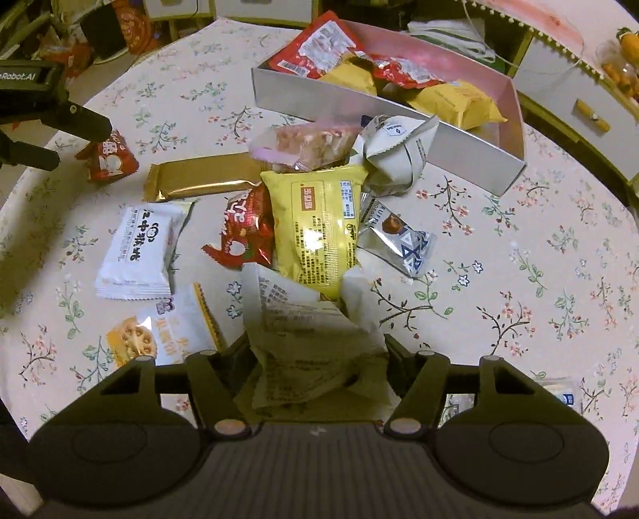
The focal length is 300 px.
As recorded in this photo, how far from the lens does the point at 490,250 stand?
196mm

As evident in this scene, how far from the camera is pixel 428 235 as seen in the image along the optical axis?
0.191m

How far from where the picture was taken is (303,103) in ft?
0.756

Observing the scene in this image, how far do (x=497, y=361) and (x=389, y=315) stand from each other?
9.6cm

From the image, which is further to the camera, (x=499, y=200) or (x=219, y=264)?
(x=499, y=200)

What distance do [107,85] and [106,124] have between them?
1219 mm

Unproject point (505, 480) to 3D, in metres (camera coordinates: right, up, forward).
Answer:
(0.033, -0.037, 0.034)

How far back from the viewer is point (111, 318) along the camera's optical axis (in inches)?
6.40

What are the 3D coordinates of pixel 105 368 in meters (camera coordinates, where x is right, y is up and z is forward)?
(-0.136, -0.062, 0.149)

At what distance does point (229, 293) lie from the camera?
0.582ft

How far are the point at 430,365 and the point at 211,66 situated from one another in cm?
38.2

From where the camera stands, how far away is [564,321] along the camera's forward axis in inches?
6.89

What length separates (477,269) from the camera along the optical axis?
18.9 centimetres

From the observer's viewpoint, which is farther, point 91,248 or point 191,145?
point 191,145

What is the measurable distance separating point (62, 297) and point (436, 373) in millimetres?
245

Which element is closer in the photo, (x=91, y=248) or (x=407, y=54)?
(x=91, y=248)

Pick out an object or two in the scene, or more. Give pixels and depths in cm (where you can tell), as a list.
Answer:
- red foil packet (244, 232): 16.6 cm
- desk (539, 248): 20.1 cm
- yellow packet (320, 232): 15.5 cm
- crumpled pale snack packet (308, 339): 12.0 cm
- pink-speckled clear bag (308, 144)

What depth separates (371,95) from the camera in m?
0.198
